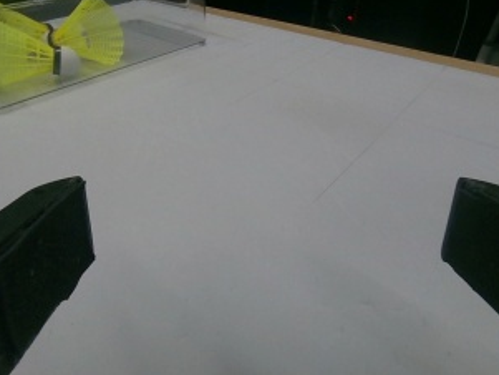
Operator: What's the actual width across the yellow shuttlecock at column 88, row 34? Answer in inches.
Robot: 2.2
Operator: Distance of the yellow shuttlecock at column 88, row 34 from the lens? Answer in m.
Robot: 0.325
